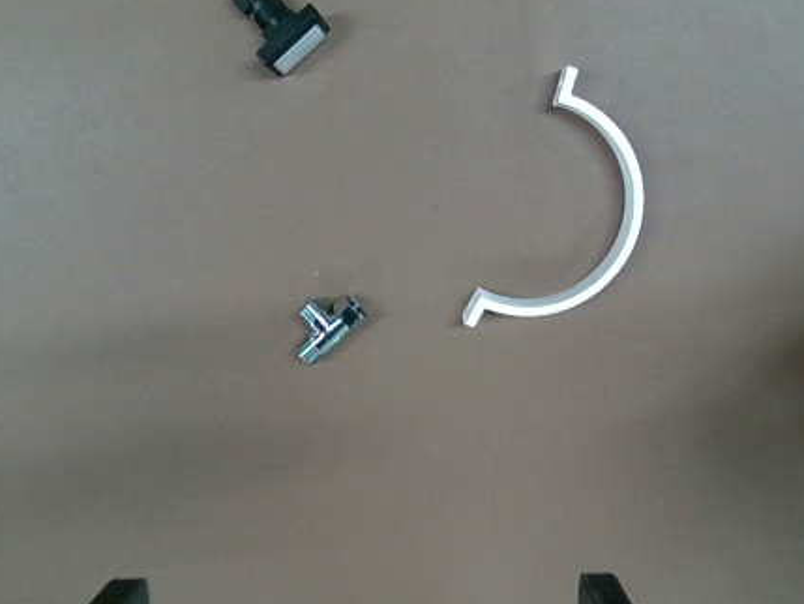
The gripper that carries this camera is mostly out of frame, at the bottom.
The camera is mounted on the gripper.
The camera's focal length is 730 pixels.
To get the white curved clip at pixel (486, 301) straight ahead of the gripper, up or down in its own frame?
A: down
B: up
B: up
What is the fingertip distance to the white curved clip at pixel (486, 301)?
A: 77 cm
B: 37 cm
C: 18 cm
B: 37 cm
